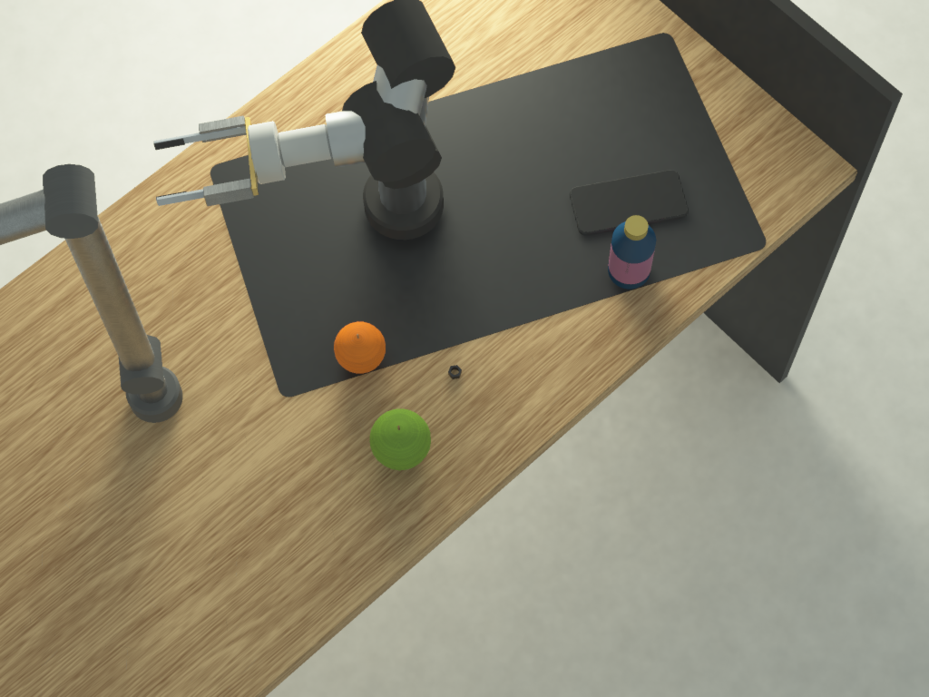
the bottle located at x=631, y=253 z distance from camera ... 2.23m
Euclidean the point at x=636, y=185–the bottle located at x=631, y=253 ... 0.18m
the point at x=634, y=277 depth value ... 2.29m
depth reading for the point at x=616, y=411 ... 3.05m
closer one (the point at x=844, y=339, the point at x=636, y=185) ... The point at x=636, y=185
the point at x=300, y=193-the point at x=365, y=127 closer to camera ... The point at x=365, y=127
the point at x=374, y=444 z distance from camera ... 2.18m
